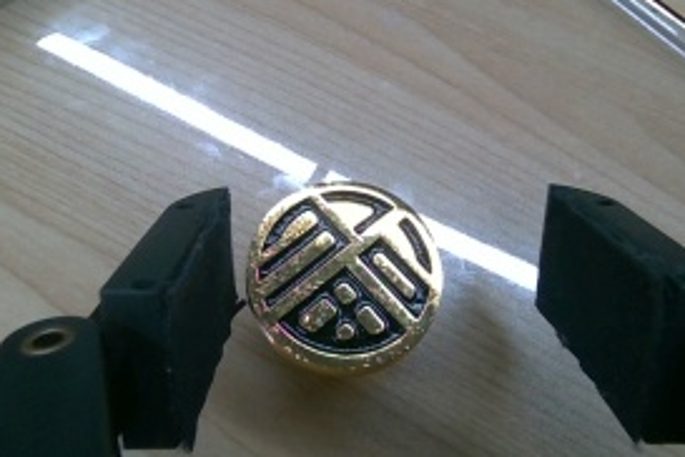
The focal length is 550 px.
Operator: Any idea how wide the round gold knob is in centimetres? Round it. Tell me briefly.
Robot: Approximately 3 cm.
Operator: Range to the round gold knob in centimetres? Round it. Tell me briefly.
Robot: Roughly 10 cm.
